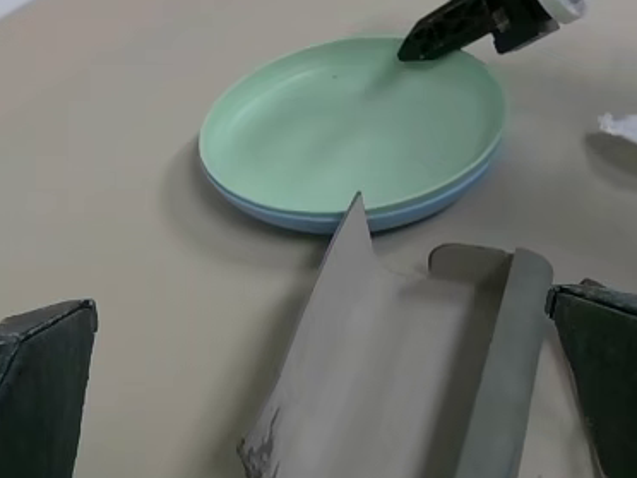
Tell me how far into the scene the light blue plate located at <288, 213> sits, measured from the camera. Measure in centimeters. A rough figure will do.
The camera is separated from the light blue plate located at <288, 213> by 37 cm.
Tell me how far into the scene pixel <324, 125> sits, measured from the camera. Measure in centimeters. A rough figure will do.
The camera is separated from pixel <324, 125> by 45 cm.
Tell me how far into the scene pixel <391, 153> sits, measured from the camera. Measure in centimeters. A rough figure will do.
The camera is separated from pixel <391, 153> by 42 cm.
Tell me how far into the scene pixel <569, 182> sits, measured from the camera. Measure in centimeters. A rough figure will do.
The camera is separated from pixel <569, 182> by 40 cm.
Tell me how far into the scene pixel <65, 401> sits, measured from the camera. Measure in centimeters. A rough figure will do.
The camera is separated from pixel <65, 401> by 9 cm.
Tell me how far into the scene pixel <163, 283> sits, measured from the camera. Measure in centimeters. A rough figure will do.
The camera is separated from pixel <163, 283> by 37 cm.
